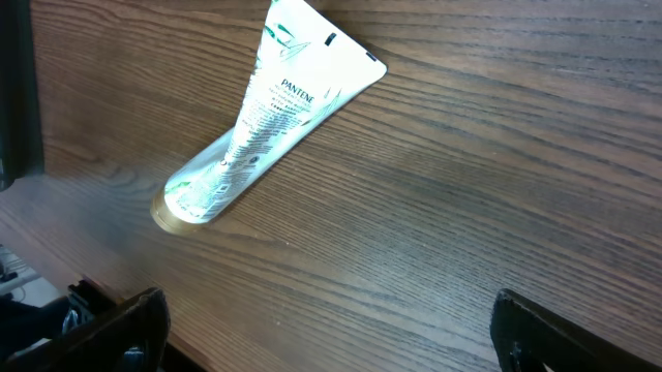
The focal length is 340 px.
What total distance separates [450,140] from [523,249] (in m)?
0.07

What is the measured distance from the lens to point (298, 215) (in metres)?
0.26

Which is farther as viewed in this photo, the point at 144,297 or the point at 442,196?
the point at 442,196

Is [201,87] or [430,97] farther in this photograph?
[201,87]

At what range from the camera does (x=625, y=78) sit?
0.15 metres

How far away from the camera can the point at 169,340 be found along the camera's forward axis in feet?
1.31

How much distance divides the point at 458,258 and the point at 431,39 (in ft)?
0.43

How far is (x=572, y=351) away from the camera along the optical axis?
0.07m

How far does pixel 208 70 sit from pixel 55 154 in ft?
0.98

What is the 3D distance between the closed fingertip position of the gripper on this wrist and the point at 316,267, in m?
0.17

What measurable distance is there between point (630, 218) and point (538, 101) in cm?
7.3

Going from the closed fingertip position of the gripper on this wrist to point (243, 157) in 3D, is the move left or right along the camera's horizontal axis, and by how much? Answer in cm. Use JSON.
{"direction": "left", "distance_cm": 5.4}

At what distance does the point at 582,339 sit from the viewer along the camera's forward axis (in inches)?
2.56

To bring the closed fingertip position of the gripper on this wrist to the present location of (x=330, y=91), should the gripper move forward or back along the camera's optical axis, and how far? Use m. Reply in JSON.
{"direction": "forward", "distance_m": 0.107}

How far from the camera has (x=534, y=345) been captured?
7.6 cm

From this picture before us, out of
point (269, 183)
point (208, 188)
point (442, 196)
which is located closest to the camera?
point (442, 196)

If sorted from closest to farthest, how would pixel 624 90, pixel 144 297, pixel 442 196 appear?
pixel 144 297 → pixel 624 90 → pixel 442 196

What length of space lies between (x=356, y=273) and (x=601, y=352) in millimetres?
194

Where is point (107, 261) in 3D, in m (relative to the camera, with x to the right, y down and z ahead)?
(-0.283, 0.099, 0.426)

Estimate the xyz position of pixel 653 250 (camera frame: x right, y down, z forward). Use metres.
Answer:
(0.160, 0.032, 0.163)

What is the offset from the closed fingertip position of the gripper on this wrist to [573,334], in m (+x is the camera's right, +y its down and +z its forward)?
(0.050, -0.005, -0.028)

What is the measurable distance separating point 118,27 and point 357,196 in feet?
0.92

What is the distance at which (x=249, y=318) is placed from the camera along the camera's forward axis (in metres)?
0.32

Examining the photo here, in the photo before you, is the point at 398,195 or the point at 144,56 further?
the point at 144,56

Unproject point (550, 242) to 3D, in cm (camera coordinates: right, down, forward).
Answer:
(12.3, 3.2, 18.4)

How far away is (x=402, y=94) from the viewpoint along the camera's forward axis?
0.20 meters

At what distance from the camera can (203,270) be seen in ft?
1.10
